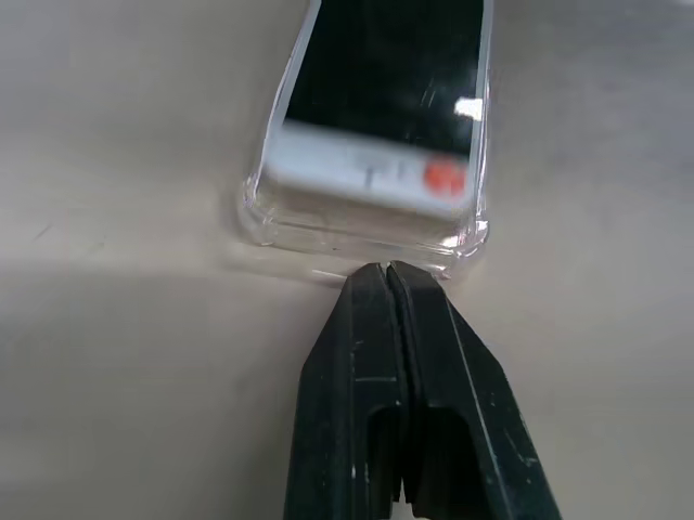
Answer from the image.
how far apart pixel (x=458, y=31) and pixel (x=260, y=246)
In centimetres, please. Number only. 8.4
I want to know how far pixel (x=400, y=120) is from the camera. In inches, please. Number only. 4.2
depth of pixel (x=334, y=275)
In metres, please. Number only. 0.103
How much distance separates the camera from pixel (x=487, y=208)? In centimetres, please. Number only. 11.8
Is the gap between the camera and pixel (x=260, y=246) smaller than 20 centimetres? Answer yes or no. Yes.
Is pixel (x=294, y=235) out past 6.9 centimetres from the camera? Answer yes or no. Yes.
